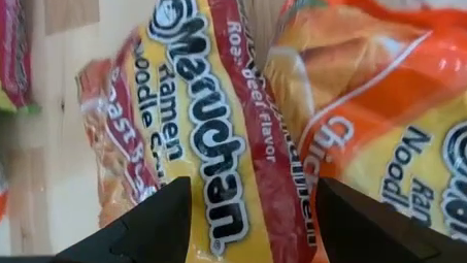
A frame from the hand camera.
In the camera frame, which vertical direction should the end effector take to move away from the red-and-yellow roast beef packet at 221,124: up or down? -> down
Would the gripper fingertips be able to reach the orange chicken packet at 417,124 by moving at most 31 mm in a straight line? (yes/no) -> no
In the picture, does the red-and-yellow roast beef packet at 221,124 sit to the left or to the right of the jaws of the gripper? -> left
